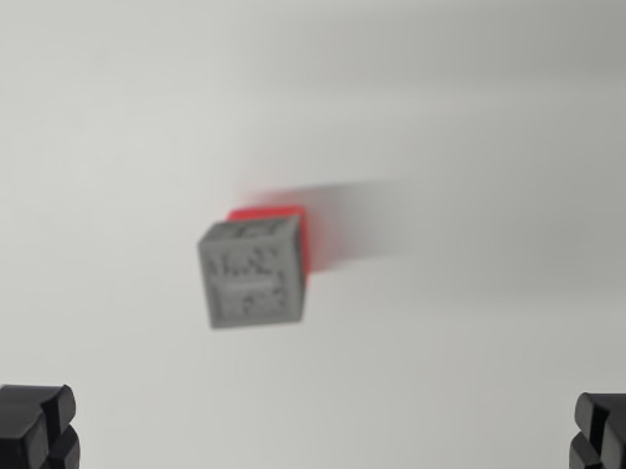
- 30 cm: is the red cube at (284, 222) farther than that from the camera?
1. No 2. Yes
- 2
- Does the spot at (41, 212) or the grey cube at (254, 274) sit farther from the camera?
1. the spot at (41, 212) 2. the grey cube at (254, 274)
- 1
- what is distance of the spot at (595, 181) to the camera
1. 29.2 cm 2. 44.2 cm
- 2
- Report the depth value at the spot at (176, 145).
1. 136.9 cm 2. 79.1 cm 3. 45.7 cm
- 3
- Give the depth of the spot at (567, 433) relative to the camera.
1. 12.2 cm 2. 24.5 cm 3. 49.0 cm
- 3
- How far apart, point to point, are the spot at (567, 433) and the spot at (41, 212)?
1. 43.7 cm 2. 9.7 cm 3. 20.6 cm 4. 4.6 cm
- 1
- Work out how far the spot at (387, 381) is from the camera's viewpoint.
1. 105.1 cm 2. 49.0 cm
- 2
- Where along the depth axis is the spot at (331, 379), counting from the camera?
1. 97.3 cm 2. 49.2 cm 3. 380.5 cm 4. 192.5 cm
- 2
